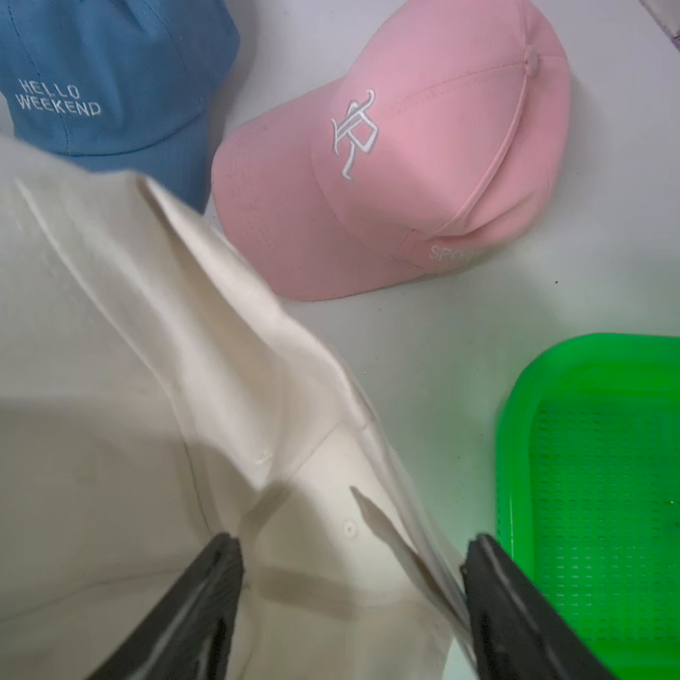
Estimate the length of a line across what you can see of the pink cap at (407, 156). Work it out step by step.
Physical span: about 15.3 cm
Edge pixels: (347, 75), (480, 254)
Apparent span = sqrt((480 - 347)^2 + (254 - 75)^2) = 223 px
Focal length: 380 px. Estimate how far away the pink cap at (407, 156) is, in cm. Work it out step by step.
Distance from the camera = focal length * physical span / apparent span = 380 * 15.3 / 223 = 26.1 cm
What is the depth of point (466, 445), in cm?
31.4
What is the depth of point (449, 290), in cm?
32.5
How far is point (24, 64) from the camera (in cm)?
22.8
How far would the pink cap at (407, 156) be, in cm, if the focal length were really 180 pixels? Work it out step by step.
Distance from the camera = focal length * physical span / apparent span = 180 * 15.3 / 223 = 12.3 cm
